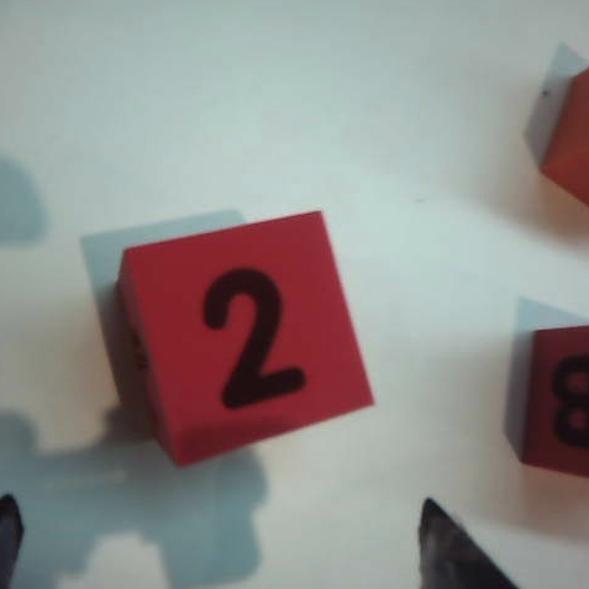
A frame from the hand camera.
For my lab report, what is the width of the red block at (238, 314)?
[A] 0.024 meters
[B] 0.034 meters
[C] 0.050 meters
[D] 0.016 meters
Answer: C
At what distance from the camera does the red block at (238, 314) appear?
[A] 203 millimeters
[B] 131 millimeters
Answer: B
